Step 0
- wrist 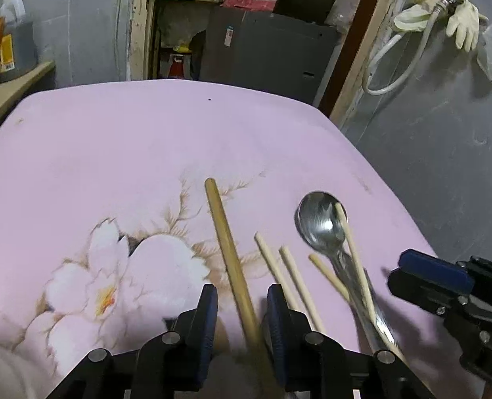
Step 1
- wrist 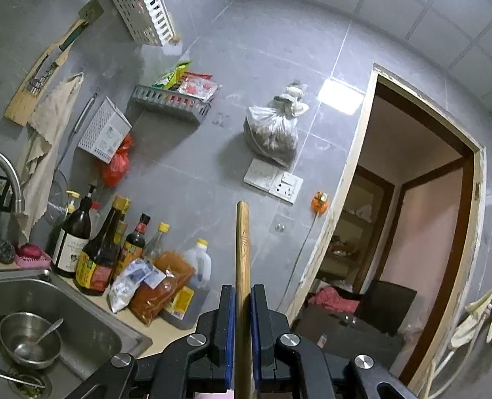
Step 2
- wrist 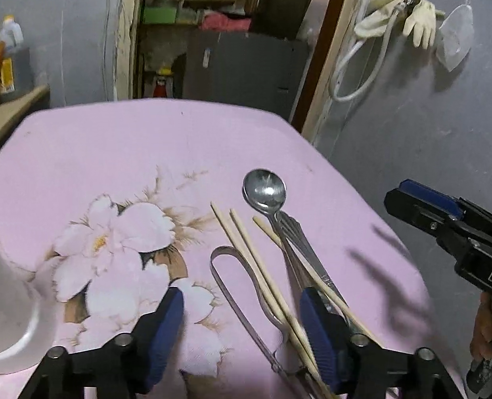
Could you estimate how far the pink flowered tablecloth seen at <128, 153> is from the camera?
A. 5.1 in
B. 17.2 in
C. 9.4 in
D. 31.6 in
C
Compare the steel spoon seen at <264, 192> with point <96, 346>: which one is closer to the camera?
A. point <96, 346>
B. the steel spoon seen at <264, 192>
A
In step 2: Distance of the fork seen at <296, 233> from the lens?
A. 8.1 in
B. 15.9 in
A
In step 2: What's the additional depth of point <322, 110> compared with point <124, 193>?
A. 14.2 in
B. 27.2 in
B
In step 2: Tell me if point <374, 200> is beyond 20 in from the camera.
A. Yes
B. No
A
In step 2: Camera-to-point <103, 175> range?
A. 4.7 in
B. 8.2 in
B
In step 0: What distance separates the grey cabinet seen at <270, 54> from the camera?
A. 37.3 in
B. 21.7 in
A
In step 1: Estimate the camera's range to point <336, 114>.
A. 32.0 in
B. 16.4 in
A
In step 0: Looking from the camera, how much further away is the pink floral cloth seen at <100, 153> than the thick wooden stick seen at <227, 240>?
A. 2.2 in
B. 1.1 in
B
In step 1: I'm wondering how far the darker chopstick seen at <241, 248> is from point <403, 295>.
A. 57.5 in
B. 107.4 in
A
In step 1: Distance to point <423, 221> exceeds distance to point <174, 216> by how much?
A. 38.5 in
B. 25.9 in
B
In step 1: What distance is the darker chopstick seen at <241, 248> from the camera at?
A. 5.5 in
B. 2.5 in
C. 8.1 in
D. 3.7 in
A
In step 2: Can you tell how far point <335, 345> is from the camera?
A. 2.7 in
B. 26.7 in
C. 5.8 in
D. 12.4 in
A
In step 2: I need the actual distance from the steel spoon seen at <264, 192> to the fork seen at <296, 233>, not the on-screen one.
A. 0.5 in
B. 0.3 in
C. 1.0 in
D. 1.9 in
D
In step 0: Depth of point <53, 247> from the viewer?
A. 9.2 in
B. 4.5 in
B
